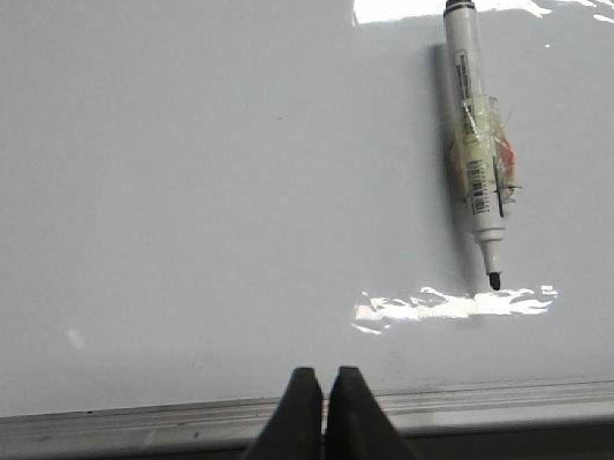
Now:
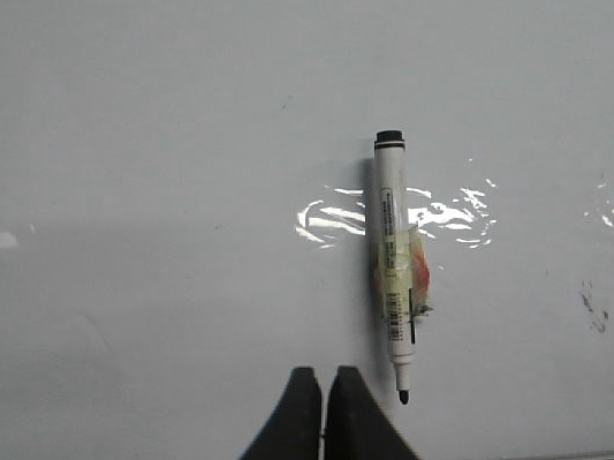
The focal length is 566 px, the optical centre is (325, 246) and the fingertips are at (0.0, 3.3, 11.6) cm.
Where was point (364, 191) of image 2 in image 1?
[434, 77]
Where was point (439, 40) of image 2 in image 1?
out of view
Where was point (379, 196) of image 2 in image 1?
[452, 64]
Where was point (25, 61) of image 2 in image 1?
out of view
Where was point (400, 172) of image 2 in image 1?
[473, 33]
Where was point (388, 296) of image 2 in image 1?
[469, 166]
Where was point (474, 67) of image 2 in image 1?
out of view
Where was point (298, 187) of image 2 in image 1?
[362, 76]
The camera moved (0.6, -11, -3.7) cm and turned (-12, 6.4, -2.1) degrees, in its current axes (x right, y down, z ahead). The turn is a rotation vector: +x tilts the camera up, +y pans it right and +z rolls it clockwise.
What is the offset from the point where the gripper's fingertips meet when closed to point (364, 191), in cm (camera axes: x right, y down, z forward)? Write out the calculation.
Match in image 1: (434, 77)
Lens distortion: small
Corrected for the turn = (434, 77) rotated by (12, -6.4, 2.1) degrees = (385, -55)
Parallax in y = -55 - 191 = -246 px
Pixels from centre = -55 - 246 = -301 px
Depth = (focal length · move down - pixels from centre · move ahead) / parallax = (566 · (-11) - (-301) · (-3.7)) / (-246) = (-6226 - 1113.7) / (-246) = -7339.7 / (-246) = 29.8 cm
Right of the camera = (x - centre x) · depth / focal length = (364 - 325) · 29.8 / 566 = 2.1 cm
Down from the camera = (y - centre y) · depth / focal length = (191 - 246) · 29.8 / 566 = -2.9 cm
From the fingertips = (right, down, depth) - fingertips = (2.1, -2.9, 29.8) - (0.0, 3.3, 11.6) = (2.1, -6.2, 18.2) cm
Between the fingers? no
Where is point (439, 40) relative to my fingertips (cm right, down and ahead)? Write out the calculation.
Match in image 1: out of view, so can't triangulate
Estimated depth ≈ 30.0 cm
Right of the camera = (x - centre x) · depth / focal length = (439 - 325) · 30.0 / 566 = 6.0 cm
Down from the camera = (y - centre y) · depth / focal length = (40 - 246) · 30.0 / 566 = -10.9 cm
From the fingertips = (right, down, depth) - fingertips = (6.0, -10.9, 30.0) - (0.0, 3.3, 11.6) = (6.0, -14.2, 18.4) cm
Between the fingers? no
